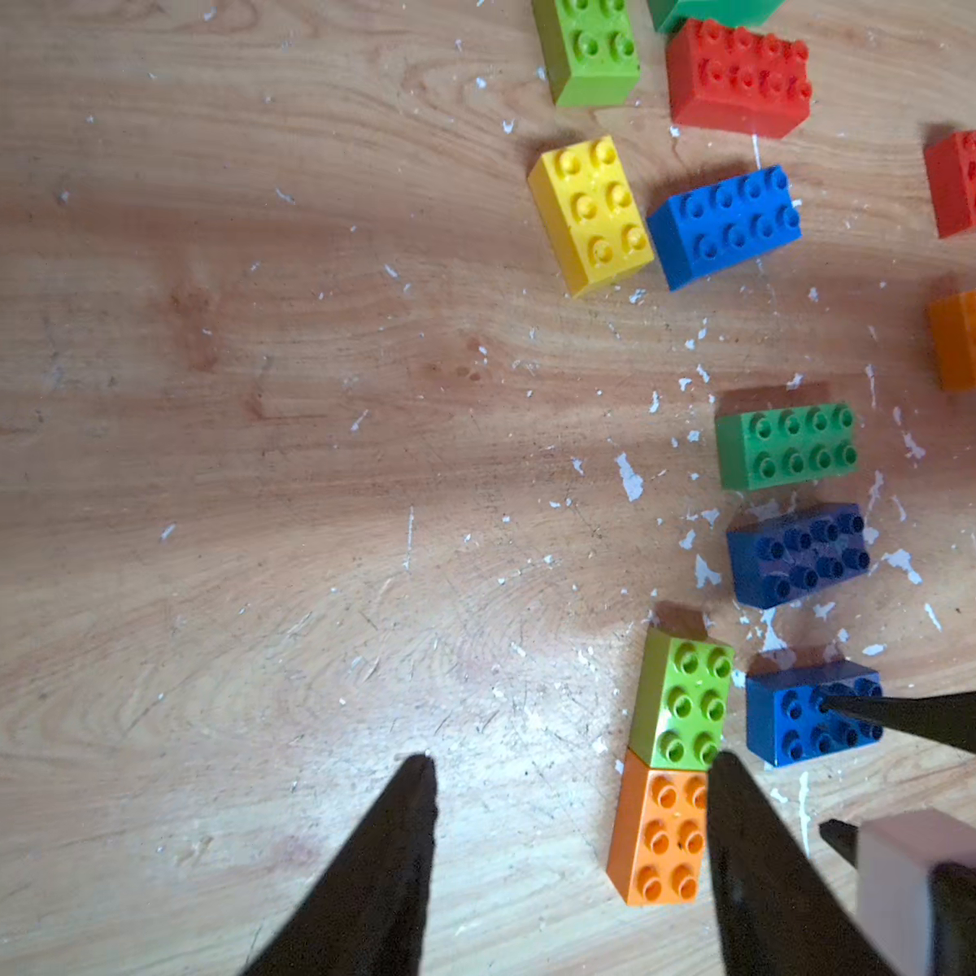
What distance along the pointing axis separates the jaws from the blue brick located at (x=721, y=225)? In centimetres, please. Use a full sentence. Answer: The blue brick located at (x=721, y=225) lies ahead of the gripper tips, along the gripper axis, by 19 cm.
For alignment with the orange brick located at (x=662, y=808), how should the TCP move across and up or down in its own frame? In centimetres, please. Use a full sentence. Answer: To line the gripper up with the orange brick located at (x=662, y=808) in its own frame, it should move 4 cm to the right and 12 cm down.
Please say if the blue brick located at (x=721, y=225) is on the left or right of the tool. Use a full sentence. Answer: Horizontally, the blue brick located at (x=721, y=225) is offset from the gripper to the right.
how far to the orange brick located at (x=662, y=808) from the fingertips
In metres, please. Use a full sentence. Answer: The distance from the fingertips to the orange brick located at (x=662, y=808) is 0.15 m.
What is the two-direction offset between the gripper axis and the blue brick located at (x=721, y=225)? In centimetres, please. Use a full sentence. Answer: To line the gripper up with the blue brick located at (x=721, y=225) in its own frame, it should move 6 cm to the right and 7 cm up.
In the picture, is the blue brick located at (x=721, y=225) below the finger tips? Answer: No.
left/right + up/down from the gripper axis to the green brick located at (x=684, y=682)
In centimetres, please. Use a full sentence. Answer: The alignment correction needed for the green brick located at (x=684, y=682) in the gripper's own frame is 5 cm to the right and 8 cm down.
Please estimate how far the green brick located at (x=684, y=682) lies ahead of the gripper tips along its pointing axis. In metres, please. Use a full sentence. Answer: The gripper's remaining advance to be level with the green brick located at (x=684, y=682) is 0.10 m.
